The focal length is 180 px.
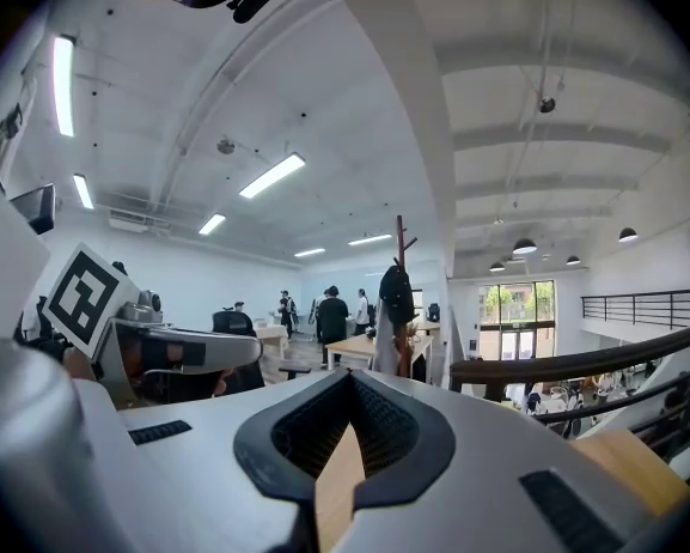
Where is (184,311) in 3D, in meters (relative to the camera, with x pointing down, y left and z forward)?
(0.852, 3.991, 3.592)

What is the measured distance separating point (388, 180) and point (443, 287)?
327.5 cm

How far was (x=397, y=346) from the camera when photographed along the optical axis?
0.843 meters

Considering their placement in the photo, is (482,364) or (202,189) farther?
(202,189)

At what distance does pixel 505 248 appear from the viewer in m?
4.797

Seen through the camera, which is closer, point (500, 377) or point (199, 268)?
point (500, 377)

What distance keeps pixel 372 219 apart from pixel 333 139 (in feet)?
9.019

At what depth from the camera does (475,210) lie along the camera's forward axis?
12.121 ft

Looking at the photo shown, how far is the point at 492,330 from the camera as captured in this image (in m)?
4.713

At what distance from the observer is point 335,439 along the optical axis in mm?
77

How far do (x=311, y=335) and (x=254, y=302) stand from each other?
202.4 centimetres

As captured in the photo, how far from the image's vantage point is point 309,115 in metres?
1.840

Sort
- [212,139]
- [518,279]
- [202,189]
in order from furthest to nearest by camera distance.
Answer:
[518,279]
[202,189]
[212,139]

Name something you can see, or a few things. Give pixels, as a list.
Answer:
- table (630, 463)

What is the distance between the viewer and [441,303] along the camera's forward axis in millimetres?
4646

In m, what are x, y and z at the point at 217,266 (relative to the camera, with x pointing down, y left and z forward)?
(-0.296, 3.555, 4.421)

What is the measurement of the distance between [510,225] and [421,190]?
3075 mm

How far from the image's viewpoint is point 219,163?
2411mm
